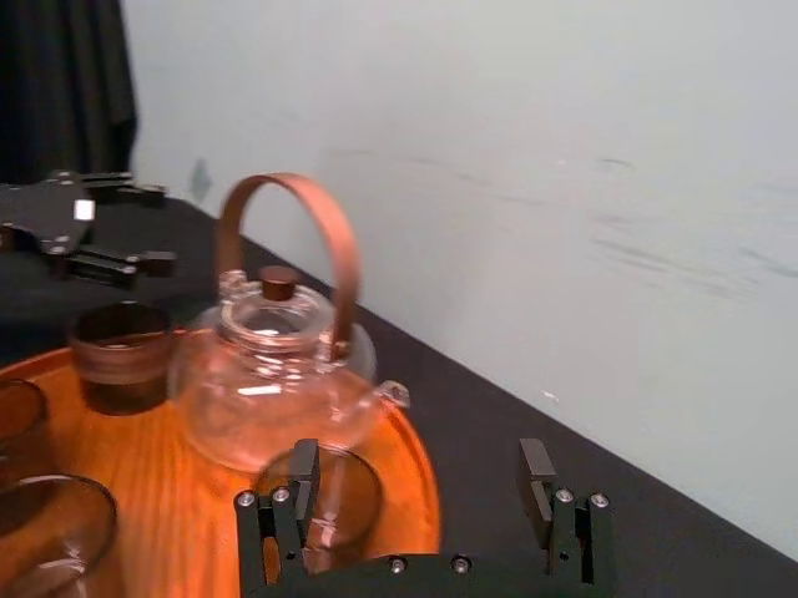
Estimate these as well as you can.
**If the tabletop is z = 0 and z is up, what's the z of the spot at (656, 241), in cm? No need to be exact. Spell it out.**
seventeen centimetres

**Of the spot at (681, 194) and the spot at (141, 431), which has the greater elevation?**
the spot at (681, 194)

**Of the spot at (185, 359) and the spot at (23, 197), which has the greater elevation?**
the spot at (23, 197)

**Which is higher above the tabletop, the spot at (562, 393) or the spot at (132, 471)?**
the spot at (562, 393)

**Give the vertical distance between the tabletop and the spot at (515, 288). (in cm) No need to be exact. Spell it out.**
ten centimetres

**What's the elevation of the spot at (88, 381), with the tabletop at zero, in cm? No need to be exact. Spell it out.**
three centimetres

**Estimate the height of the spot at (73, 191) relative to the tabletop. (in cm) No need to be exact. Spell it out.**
fourteen centimetres

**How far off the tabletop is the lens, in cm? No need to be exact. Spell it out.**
twenty-six centimetres

